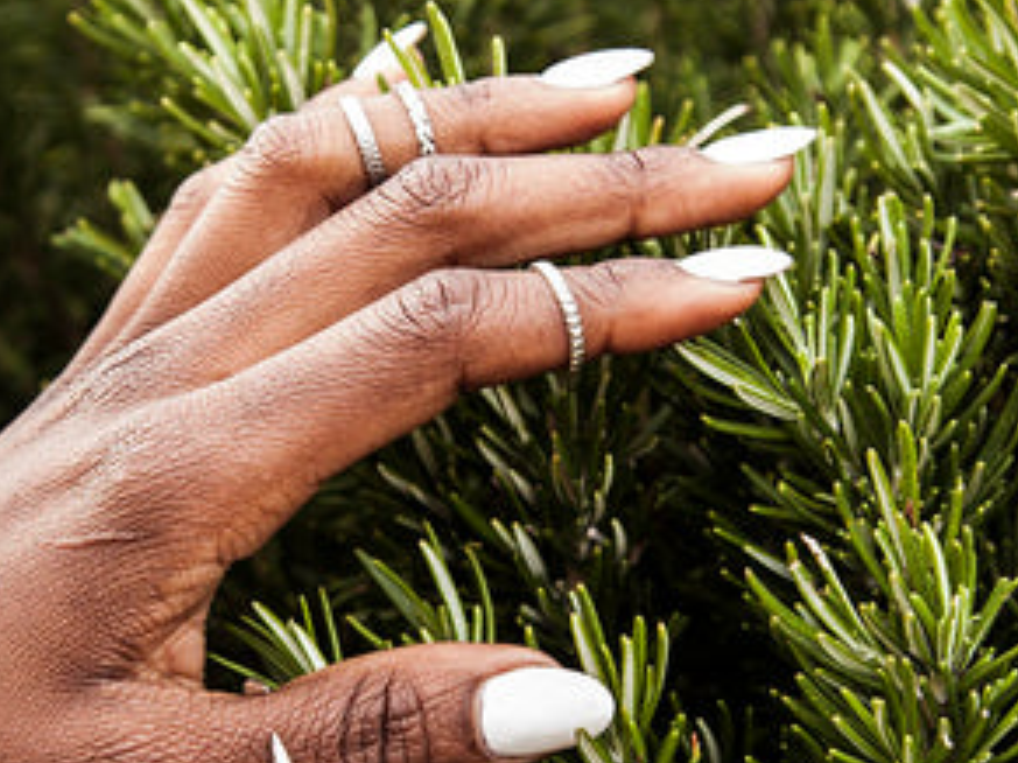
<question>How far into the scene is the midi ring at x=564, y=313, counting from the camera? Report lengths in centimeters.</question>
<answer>I'd estimate 33.5 cm.</answer>
